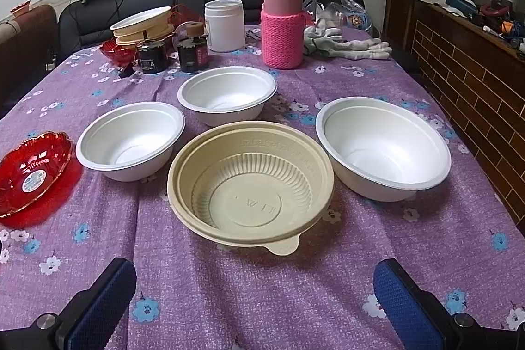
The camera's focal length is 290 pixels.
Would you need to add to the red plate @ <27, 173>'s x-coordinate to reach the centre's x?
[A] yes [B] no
[A]
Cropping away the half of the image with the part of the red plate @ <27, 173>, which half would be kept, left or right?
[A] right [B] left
[A]
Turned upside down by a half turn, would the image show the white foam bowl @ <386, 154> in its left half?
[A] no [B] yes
[B]
